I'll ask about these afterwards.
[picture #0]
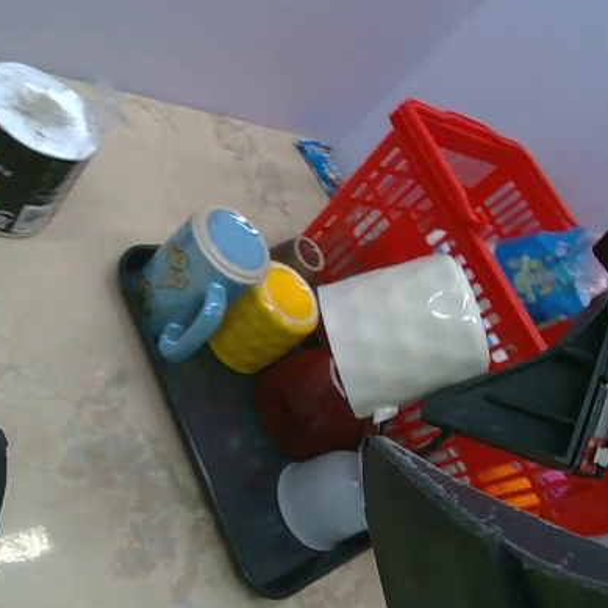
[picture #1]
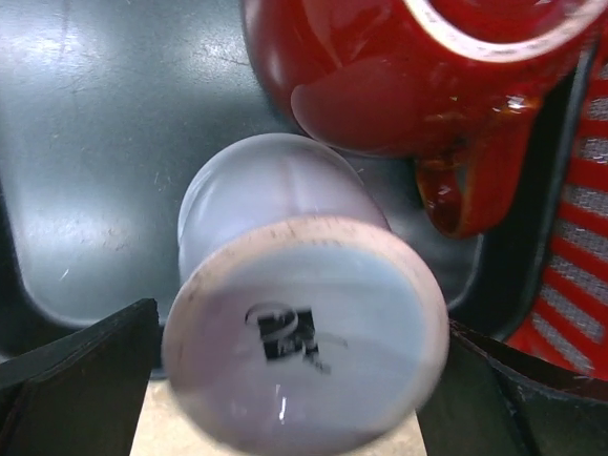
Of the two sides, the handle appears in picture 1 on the right.
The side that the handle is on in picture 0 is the left.
